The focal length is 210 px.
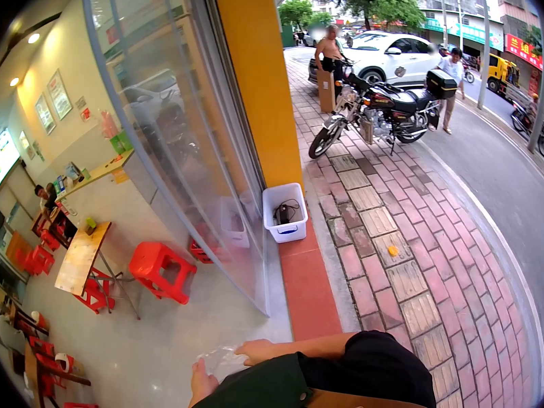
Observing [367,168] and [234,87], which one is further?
[367,168]

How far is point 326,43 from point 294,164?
246.2 centimetres

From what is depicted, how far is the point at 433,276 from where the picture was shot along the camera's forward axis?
1203mm

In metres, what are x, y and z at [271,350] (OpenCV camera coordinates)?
(-0.005, 0.347, 0.408)

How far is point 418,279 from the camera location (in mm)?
1231

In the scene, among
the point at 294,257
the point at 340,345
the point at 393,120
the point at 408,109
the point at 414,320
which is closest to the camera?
the point at 340,345

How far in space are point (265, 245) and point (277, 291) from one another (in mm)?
405

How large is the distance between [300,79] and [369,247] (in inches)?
229.39

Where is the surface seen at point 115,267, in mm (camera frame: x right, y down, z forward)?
(-1780, 703, 1795)

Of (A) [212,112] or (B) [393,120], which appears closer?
(A) [212,112]

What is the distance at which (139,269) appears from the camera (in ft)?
4.05

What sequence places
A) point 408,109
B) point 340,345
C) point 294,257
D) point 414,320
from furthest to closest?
point 408,109
point 294,257
point 414,320
point 340,345

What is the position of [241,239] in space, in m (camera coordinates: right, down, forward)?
(-0.196, 0.234, 1.343)

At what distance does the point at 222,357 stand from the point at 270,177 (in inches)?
59.65

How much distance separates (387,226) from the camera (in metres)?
1.62

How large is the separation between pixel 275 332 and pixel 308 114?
342.2cm

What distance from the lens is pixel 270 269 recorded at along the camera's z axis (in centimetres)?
152.8

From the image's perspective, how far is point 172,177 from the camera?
122.1 cm

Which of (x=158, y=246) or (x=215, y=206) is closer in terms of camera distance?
(x=215, y=206)

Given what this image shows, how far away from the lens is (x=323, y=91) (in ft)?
10.43

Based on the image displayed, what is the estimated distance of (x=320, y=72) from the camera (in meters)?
3.04

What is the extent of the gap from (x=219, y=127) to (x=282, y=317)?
4.333ft

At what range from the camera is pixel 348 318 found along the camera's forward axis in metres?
1.18
